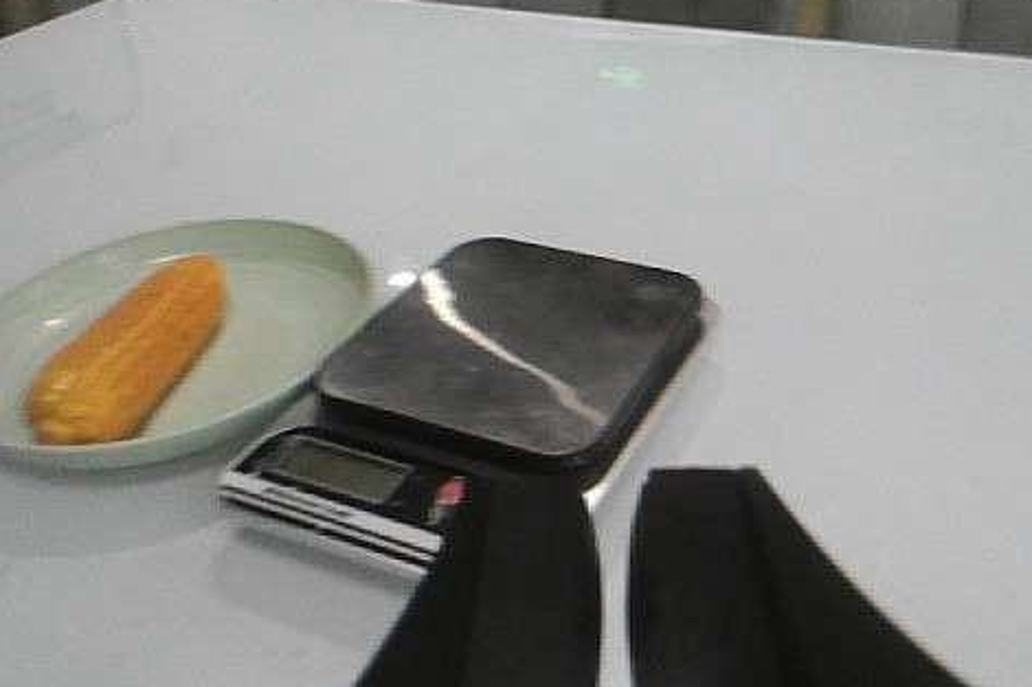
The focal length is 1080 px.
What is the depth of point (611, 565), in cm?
40.3
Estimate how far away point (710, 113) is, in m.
0.781
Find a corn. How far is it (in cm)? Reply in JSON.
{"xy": [99, 387], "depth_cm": 46.0}
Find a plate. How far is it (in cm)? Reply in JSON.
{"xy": [299, 284], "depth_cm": 58.1}
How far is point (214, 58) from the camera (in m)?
0.945
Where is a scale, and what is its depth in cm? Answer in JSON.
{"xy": [523, 358], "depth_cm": 46.1}
